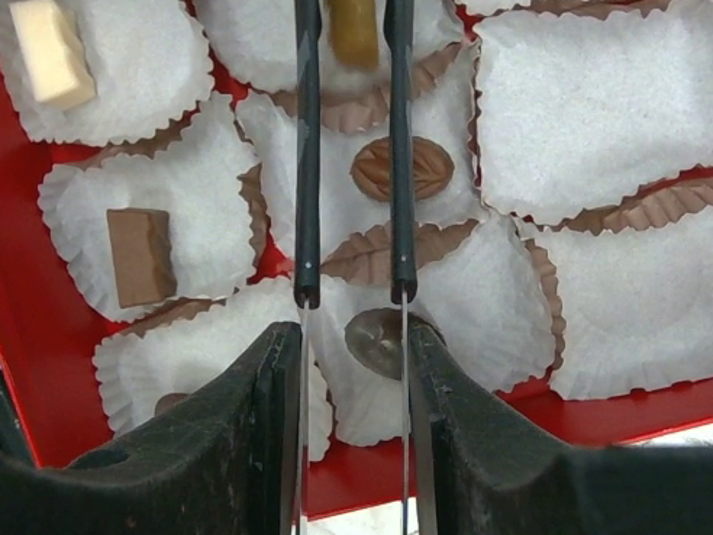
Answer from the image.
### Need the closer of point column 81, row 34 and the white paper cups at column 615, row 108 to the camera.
Should be the white paper cups at column 615, row 108.

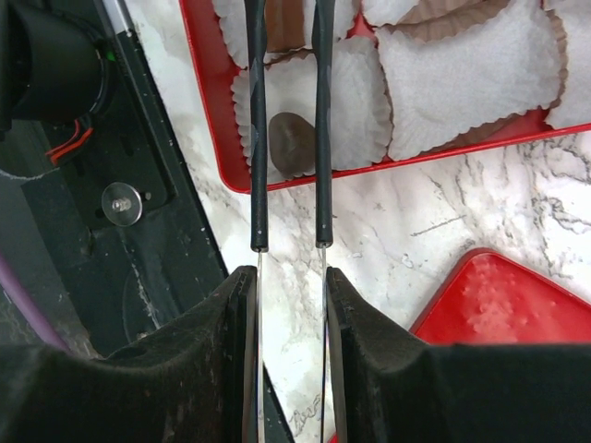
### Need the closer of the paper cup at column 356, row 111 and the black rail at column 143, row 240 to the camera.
Should be the paper cup.

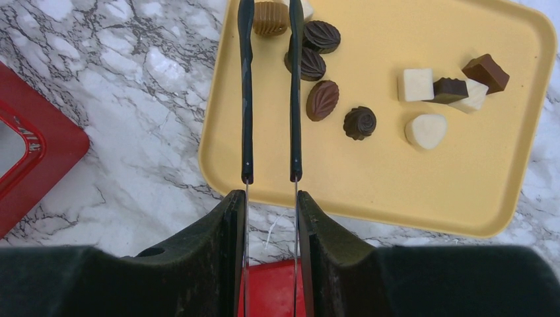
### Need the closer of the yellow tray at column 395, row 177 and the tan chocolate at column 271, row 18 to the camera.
Should be the tan chocolate.

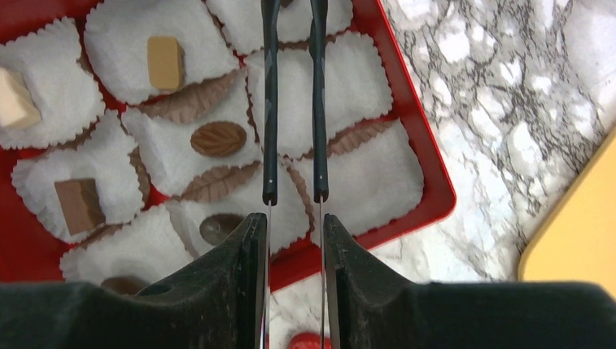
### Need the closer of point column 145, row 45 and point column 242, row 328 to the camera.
Should be point column 242, row 328.

